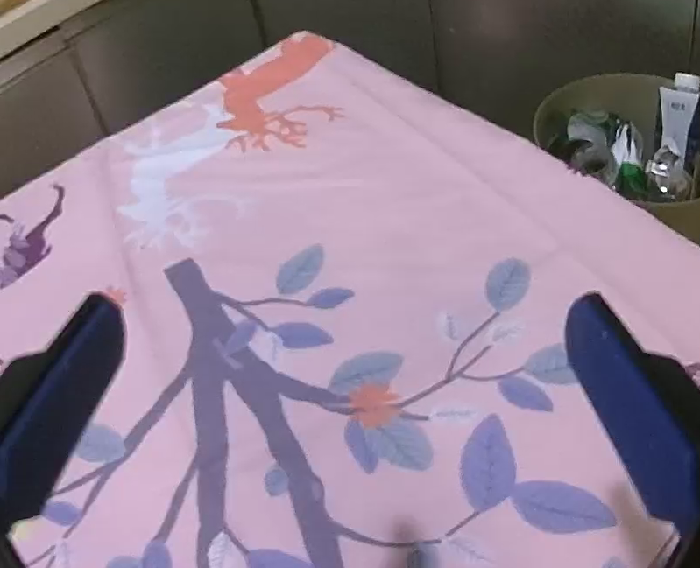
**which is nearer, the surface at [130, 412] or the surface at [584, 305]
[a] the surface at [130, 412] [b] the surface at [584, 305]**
b

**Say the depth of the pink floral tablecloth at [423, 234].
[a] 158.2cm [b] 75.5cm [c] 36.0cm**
c

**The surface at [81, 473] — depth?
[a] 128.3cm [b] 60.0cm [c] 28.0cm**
c

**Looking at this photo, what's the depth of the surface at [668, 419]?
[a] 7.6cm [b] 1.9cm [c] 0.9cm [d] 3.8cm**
a

